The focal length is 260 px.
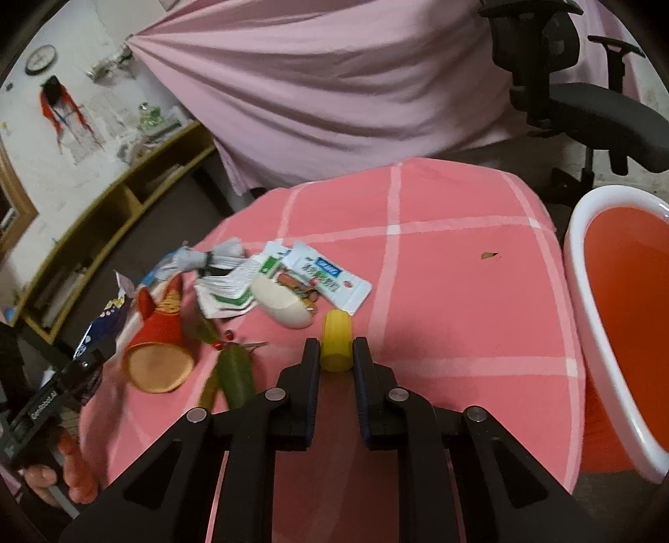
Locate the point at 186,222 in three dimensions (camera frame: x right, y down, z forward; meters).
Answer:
(-0.753, -0.295, 1.156)

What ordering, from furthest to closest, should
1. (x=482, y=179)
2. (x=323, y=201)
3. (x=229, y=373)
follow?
1. (x=323, y=201)
2. (x=482, y=179)
3. (x=229, y=373)

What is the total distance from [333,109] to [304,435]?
930 millimetres

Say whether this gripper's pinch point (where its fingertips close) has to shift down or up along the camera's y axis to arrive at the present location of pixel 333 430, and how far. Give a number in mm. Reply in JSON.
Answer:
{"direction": "down", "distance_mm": 31}

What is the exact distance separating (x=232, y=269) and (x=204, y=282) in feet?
0.122

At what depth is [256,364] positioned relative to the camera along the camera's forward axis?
14.5 cm

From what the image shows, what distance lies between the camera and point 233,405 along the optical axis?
0.364ft

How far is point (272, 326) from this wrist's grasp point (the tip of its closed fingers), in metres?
0.052

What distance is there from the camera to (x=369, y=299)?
14.8cm

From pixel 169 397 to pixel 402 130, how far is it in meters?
0.920

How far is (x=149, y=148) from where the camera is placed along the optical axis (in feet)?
2.320

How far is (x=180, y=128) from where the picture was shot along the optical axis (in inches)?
32.83

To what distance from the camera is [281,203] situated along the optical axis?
0.266 metres

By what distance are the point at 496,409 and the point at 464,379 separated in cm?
2.1

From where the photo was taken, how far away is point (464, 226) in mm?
156

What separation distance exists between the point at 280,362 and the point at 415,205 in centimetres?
14.8

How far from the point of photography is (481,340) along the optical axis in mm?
104

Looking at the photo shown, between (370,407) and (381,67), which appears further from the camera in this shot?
(381,67)

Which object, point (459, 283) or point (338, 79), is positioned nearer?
point (459, 283)

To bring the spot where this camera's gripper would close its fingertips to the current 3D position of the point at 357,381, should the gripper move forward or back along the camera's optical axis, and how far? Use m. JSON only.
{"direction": "back", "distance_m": 0.042}

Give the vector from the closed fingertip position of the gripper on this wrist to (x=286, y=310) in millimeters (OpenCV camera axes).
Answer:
(-27, -18, 16)

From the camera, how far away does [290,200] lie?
0.260 m

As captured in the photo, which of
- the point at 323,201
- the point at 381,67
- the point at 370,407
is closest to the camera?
the point at 370,407

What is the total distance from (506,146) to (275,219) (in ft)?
3.152

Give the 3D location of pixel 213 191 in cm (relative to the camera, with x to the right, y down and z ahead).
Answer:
(-65.3, -48.6, 125.5)

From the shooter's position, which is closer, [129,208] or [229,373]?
[229,373]

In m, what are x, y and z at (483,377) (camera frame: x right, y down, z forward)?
(0.066, 0.043, 0.092)
